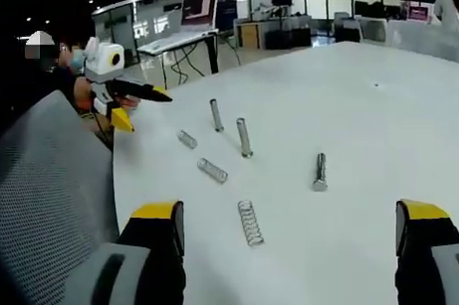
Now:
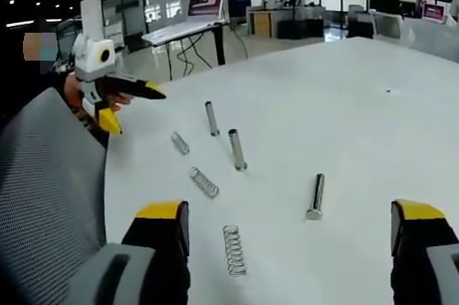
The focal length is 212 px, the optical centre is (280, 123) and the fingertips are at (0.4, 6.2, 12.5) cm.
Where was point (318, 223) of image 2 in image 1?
[323, 194]
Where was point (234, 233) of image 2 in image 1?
[248, 209]
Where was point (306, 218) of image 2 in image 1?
[312, 189]
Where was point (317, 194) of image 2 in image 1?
[320, 169]
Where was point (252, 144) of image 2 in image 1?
[256, 135]
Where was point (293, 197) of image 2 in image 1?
[298, 174]
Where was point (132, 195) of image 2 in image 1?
[142, 187]
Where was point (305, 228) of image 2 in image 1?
[312, 197]
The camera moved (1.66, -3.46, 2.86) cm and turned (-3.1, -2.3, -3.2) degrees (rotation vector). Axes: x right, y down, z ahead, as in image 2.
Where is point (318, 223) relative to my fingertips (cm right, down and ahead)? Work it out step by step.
Match in image 1: (323, 194)
Lens distortion: too large to triangulate
Estimated depth: about 20.5 cm
Right of the camera: about 4.0 cm
Down from the camera: about 10.7 cm
Offset = (right, down, depth) - fingertips = (4.0, 10.7, 20.5) - (0.4, 6.2, 12.5) = (3.6, 4.5, 8.0) cm
Is that point where the fingertips would close? no
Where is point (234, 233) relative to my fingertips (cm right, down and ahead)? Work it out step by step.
Match in image 1: (248, 209)
Lens distortion: too large to triangulate
Estimated depth: about 19.6 cm
Right of the camera: about -4.8 cm
Down from the camera: about 11.6 cm
Offset = (right, down, depth) - fingertips = (-4.8, 11.6, 19.6) - (0.4, 6.2, 12.5) = (-5.2, 5.4, 7.1) cm
Is that point where the fingertips would close? no
